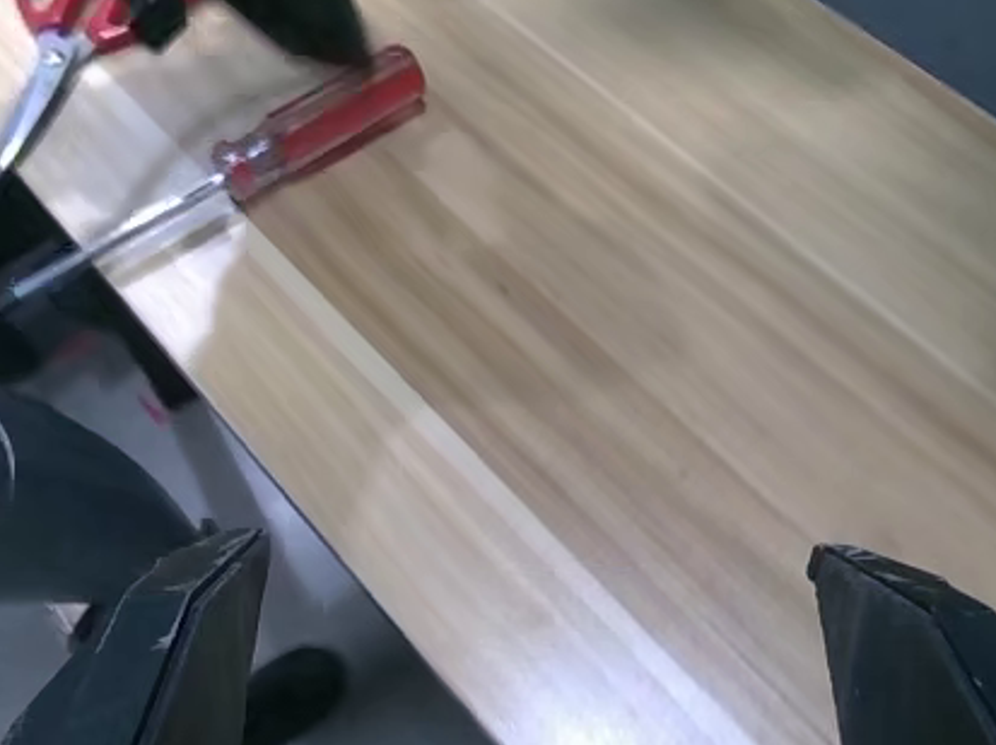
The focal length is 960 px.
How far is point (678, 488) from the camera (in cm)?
29.6
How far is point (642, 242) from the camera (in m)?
0.34
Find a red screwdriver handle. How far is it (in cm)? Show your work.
Pixel: (362, 102)
Opposite edges: (228, 179), (421, 70)
Apparent span = sqrt((421 - 228)^2 + (179 - 70)^2) = 222 px
Actual span: about 8.5 cm
Depth = focal length * actual span / apparent span = 960 * 8.5 / 222 = 36.8 cm
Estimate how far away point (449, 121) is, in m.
0.36
